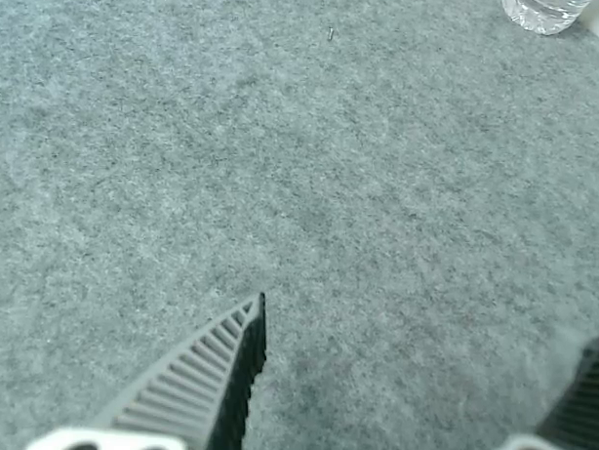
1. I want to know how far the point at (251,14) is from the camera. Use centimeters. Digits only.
20.5
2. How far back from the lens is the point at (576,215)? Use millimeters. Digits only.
204
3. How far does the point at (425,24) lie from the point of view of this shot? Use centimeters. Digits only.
23.4
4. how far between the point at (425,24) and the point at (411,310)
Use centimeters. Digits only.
15.6
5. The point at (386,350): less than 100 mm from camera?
no
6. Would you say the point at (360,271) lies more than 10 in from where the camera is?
no
